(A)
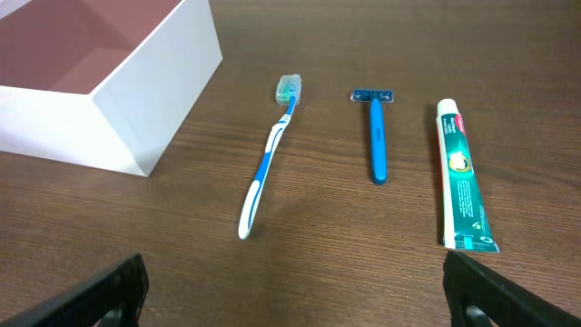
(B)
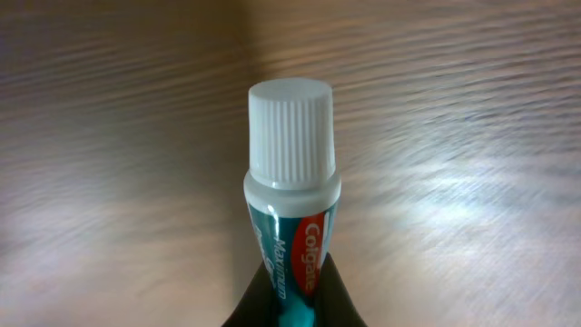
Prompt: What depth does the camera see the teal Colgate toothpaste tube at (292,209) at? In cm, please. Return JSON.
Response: {"estimate_cm": 5.9}

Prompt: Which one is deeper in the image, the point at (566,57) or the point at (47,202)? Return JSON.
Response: {"estimate": "point at (47,202)"}

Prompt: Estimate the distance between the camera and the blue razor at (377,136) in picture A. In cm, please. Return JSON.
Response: {"estimate_cm": 26.9}

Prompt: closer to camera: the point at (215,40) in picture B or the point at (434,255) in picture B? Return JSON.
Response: {"estimate": "point at (215,40) in picture B"}

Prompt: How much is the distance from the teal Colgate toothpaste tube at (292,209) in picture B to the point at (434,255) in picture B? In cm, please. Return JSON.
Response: {"estimate_cm": 9.5}

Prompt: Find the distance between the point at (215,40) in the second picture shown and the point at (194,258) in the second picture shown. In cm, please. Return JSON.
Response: {"estimate_cm": 9.5}

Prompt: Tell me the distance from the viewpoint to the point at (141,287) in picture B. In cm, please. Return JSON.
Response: {"estimate_cm": 14.7}

